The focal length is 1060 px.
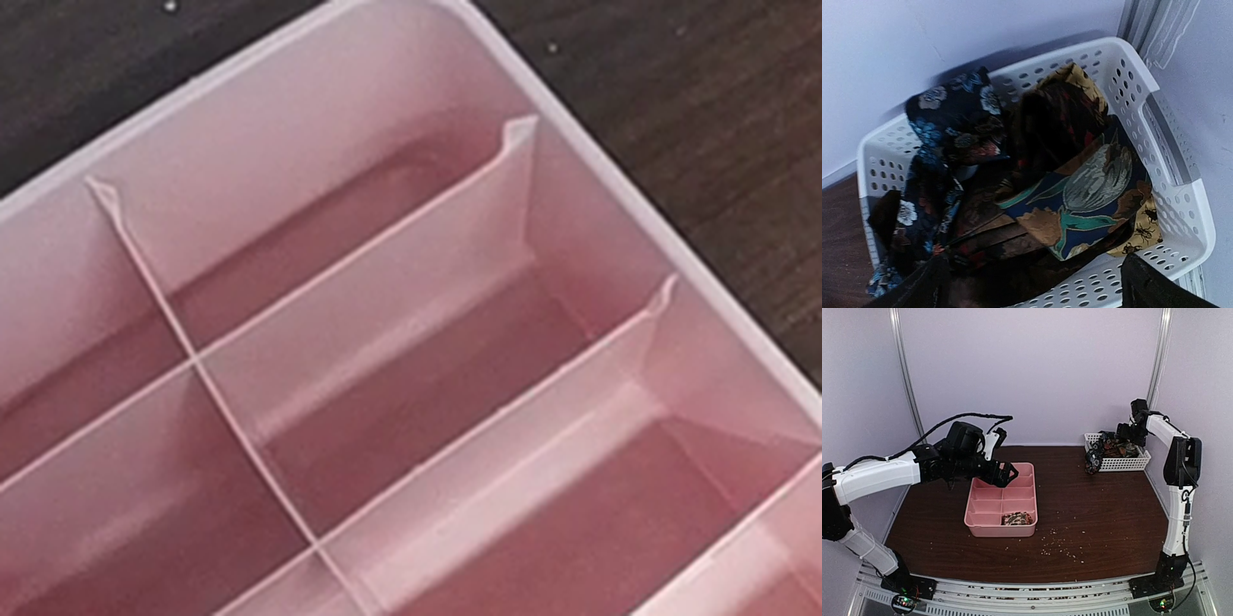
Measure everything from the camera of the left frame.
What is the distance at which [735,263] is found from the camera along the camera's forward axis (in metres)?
0.35

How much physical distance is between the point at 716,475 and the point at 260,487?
142 millimetres

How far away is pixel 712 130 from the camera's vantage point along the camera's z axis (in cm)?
37.0

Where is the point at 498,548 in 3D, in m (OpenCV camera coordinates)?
(0.025, 0.073, 0.321)

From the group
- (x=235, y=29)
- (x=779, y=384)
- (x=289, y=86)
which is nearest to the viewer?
(x=779, y=384)

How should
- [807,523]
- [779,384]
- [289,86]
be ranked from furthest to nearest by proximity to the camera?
[289,86]
[807,523]
[779,384]

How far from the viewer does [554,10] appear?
0.39m

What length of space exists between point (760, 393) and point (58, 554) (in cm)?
22.2

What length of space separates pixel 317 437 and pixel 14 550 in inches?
4.07

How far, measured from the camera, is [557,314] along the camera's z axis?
1.142ft

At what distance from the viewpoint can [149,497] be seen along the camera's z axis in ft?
1.10

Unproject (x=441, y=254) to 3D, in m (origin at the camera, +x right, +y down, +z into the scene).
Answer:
(0.009, -0.016, 0.322)

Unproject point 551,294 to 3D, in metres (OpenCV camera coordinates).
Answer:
(0.047, -0.004, 0.351)

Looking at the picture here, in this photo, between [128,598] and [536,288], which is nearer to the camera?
[128,598]

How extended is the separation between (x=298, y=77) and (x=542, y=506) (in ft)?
0.49

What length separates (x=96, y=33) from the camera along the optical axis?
0.41 meters

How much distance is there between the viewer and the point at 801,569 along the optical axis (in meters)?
0.30

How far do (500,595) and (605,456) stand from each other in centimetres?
5.4

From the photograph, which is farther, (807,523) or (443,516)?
(443,516)

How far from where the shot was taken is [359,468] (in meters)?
0.34

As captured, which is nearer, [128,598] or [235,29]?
[128,598]

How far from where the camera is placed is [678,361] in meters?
0.29

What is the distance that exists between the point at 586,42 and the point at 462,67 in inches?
3.89
